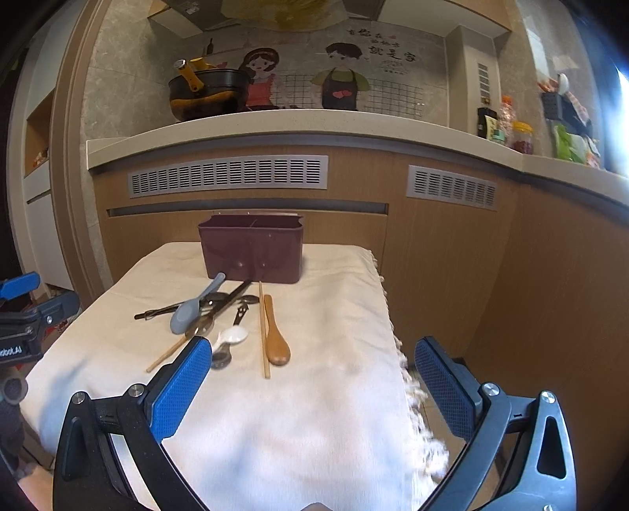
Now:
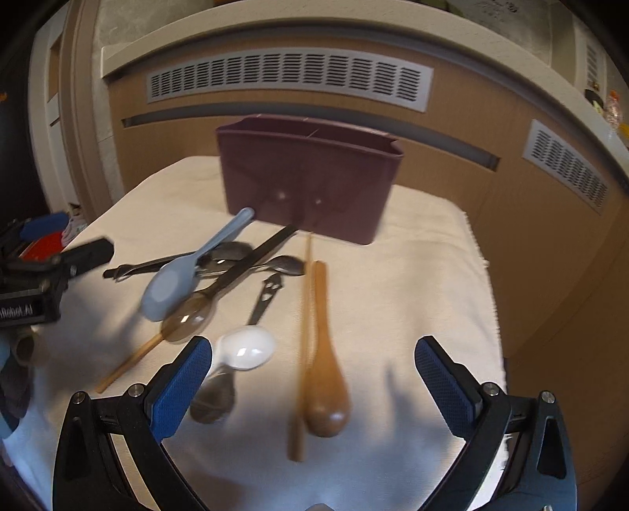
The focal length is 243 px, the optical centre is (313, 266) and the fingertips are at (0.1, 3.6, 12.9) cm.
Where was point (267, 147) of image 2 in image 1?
[228, 236]
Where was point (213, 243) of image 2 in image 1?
[206, 292]
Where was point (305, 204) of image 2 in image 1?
[255, 267]
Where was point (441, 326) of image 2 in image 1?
[342, 313]
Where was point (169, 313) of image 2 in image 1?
[188, 327]
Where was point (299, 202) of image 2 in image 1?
[251, 266]
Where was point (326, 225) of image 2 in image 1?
[269, 276]
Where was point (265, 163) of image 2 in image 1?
[228, 245]
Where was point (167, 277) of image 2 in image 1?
[185, 309]
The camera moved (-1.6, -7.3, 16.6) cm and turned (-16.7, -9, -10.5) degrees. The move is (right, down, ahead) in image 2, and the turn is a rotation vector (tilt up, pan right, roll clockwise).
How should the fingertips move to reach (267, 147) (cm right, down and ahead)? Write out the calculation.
In image 1: (228, 236)
Lens distortion: too large to triangulate
Depth by eye ~ 20.3 cm
Right of the camera ~ -4.3 cm
Down from the camera ~ -11.1 cm
Offset = (right, down, depth) - fingertips = (-4.3, -11.1, 20.3) - (0.1, 3.6, 12.9) = (-4.4, -14.7, 7.4) cm
Would the fingertips close on that exact spot? no
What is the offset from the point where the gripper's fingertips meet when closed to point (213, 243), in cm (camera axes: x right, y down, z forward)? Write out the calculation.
In image 1: (206, 292)
Lens distortion: too large to triangulate
Depth by eye ~ 21.7 cm
Right of the camera ~ -9.5 cm
Down from the camera ~ -2.2 cm
Offset = (right, down, depth) - fingertips = (-9.5, -2.2, 21.7) - (0.1, 3.6, 12.9) = (-9.6, -5.8, 8.8) cm
Would the fingertips close on that exact spot? no
